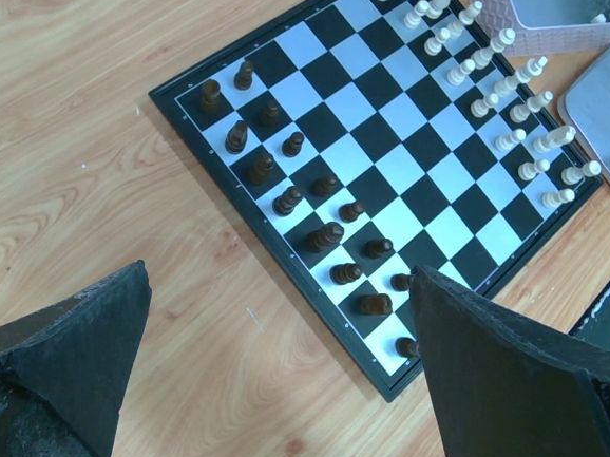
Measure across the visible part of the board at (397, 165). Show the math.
True size: about 31.2 cm
Edges: (281, 17), (495, 291)
Size in the image = sqrt((495 - 281)^2 + (291 - 17)^2) = 348 px
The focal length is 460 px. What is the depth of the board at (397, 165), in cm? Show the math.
Distance = focal length * true size / size in the image = 460 * 31.2 / 348 = 41.2 cm
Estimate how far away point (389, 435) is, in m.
0.378
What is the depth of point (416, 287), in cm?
14.5
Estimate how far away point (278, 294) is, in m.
0.380
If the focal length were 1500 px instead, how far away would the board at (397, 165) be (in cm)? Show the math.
Distance = focal length * true size / size in the image = 1500 * 31.2 / 348 = 134.5 cm
